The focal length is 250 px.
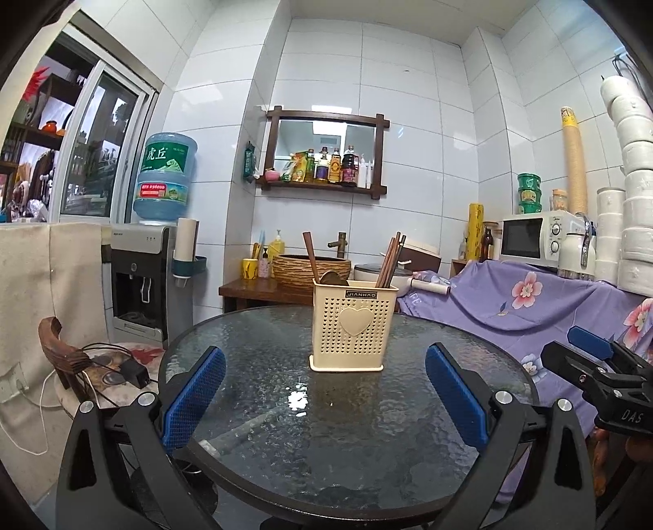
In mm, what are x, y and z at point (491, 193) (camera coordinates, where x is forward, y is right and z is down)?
(1302, 1063, -520)

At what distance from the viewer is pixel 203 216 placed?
3.461ft

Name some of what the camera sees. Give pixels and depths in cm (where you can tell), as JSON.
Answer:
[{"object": "wooden spoon", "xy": [333, 278]}, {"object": "cream utensil holder", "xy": [352, 332], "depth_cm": 41.1}, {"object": "round glass table", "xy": [347, 440]}]

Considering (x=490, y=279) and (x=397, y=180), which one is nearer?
(x=490, y=279)

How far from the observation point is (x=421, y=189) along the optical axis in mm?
1449

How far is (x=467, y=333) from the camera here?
66.2 cm

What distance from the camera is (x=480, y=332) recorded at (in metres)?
0.822

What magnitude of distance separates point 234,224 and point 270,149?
0.581m

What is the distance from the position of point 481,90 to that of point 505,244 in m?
1.220

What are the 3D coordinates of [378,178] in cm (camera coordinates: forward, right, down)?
(140.4, 30.9, -57.6)

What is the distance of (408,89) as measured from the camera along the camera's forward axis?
4.446 ft

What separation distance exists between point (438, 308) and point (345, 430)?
2.787 feet

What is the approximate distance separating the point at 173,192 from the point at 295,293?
68.8cm

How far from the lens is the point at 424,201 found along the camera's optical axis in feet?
4.786

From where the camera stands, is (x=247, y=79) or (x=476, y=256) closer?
(x=247, y=79)

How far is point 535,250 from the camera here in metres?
0.838

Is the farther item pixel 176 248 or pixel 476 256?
pixel 476 256

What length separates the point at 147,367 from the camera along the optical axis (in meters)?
0.467
